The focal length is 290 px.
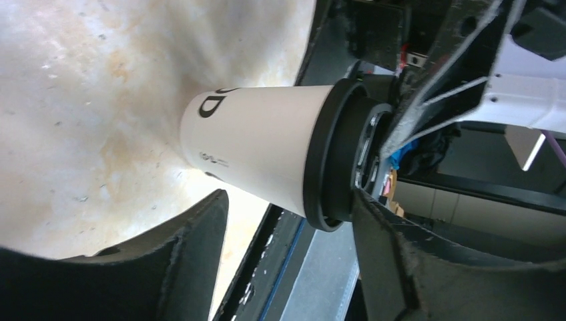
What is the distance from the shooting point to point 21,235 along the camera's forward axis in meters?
0.13

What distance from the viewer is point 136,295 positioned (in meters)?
0.06

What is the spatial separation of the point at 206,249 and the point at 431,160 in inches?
34.30

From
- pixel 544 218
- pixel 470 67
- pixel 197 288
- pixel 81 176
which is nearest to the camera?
pixel 197 288

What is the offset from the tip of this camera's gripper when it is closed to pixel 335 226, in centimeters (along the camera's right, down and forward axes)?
(2.7, 1.7, 1.2)

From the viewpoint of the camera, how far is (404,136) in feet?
0.58

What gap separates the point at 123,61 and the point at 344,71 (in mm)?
165

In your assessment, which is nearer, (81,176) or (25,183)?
(25,183)

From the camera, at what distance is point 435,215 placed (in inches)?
160.22

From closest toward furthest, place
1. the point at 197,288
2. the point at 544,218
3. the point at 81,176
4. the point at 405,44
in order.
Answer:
the point at 197,288
the point at 81,176
the point at 405,44
the point at 544,218

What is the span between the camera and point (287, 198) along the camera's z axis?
0.16 metres

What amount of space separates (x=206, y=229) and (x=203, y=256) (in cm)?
1.0

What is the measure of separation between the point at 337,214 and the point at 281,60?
0.628 feet

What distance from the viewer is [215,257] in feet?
0.41

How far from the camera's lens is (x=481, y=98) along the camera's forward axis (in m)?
0.18

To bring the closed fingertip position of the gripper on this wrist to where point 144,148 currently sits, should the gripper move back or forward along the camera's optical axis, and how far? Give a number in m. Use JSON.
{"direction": "forward", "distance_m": 0.027}

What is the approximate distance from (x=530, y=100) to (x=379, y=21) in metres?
0.27

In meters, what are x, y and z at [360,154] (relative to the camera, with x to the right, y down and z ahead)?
(0.035, -0.003, 0.140)

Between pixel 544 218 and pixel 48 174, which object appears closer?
pixel 48 174

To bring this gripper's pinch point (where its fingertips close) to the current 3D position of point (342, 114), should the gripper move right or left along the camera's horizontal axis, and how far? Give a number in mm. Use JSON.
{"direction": "right", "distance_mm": 27}

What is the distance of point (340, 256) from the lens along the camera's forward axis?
612 millimetres

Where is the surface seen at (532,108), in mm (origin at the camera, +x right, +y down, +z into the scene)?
(302, -65, 352)

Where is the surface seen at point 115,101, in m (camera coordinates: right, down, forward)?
(-0.094, -0.032, 0.155)

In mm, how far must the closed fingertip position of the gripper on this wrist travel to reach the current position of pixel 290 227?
240

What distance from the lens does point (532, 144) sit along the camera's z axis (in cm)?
94.9

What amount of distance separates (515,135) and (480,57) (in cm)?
113.7

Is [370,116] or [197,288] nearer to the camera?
[197,288]
